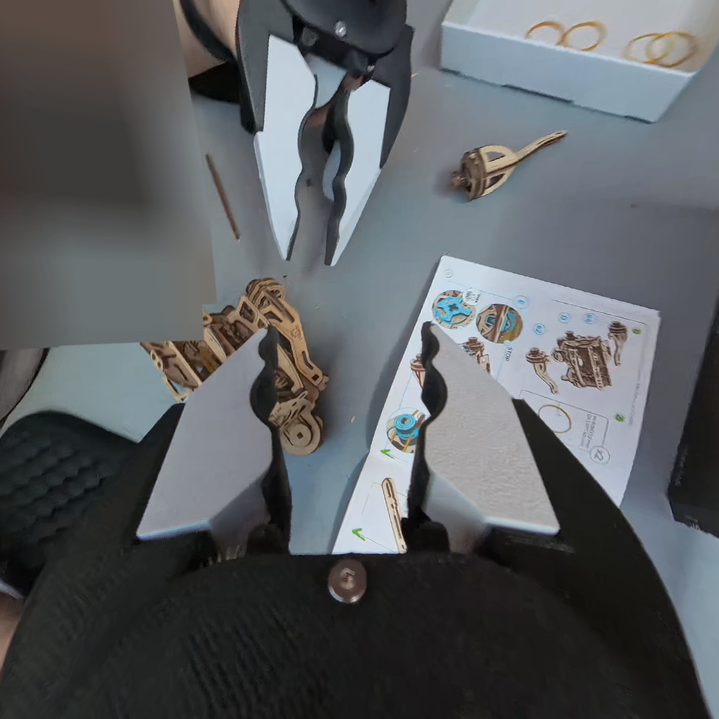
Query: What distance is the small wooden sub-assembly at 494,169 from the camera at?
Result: 22.5 cm
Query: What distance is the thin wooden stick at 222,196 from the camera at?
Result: 29.1 cm
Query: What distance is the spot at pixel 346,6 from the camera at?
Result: 15.7 cm
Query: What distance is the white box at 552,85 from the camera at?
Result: 24.1 cm
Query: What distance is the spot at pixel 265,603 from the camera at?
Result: 4.8 cm
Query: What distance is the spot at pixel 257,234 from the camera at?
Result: 28.0 cm
